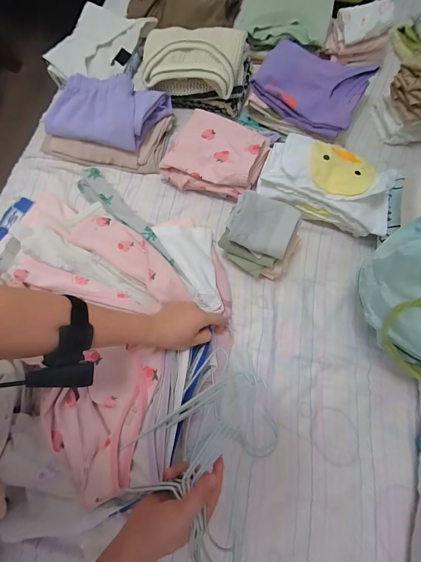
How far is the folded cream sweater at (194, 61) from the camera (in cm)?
53.4
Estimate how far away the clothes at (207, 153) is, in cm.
52.6
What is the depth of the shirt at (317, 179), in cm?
49.0
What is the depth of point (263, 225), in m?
0.410
